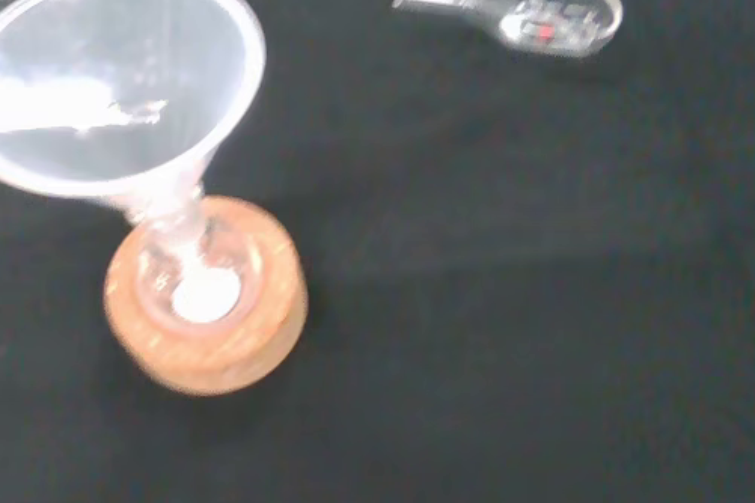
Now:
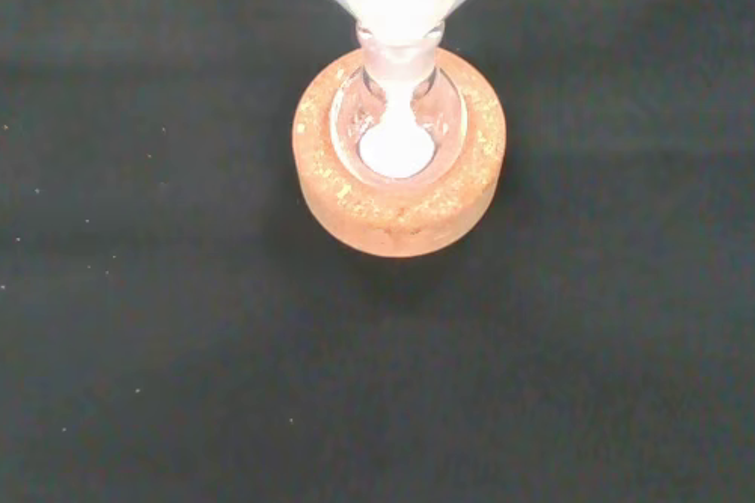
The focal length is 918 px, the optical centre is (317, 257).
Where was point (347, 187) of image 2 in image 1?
[157, 337]
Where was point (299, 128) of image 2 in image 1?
[109, 289]
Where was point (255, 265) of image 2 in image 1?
[88, 416]
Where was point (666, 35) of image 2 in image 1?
[443, 164]
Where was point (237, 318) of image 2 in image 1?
[72, 469]
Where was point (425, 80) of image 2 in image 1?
[201, 239]
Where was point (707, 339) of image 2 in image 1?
[495, 436]
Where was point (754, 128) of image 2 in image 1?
[523, 239]
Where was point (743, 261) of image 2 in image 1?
[521, 360]
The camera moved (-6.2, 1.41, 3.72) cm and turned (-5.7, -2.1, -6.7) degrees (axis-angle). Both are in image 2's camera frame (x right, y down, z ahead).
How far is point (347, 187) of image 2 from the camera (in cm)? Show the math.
Same point in image 1: (157, 337)
Lens distortion: small
With the camera's turn undone = (157, 337) rotated by (5.7, 2.1, 6.7) degrees = (189, 228)
Parallax in x = 189 - 347 = -158 px
Pixels from centre = 189 - 317 = -128 px
Depth = (focal length * move right - pixels from centre * move ahead) / parallax = (918 * (-6.2) - (-128) * 3.72) / (-158) = (-5691.6 - (-476.16)) / (-158) = -5215.44 / (-158) = 33.0 cm
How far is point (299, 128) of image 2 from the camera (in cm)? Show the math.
Same point in image 1: (109, 289)
Lens distortion: small
With the camera's turn undone = (109, 289) rotated by (5.7, 2.1, 6.7) degrees = (147, 175)
Parallax in x = 147 - 299 = -152 px
Pixels from centre = 147 - 317 = -170 px
Depth = (focal length * move right - pixels from centre * move ahead) / parallax = (918 * (-6.2) - (-170) * 3.72) / (-152) = (-5691.6 - (-632.4)) / (-152) = -5059.2 / (-152) = 33.3 cm
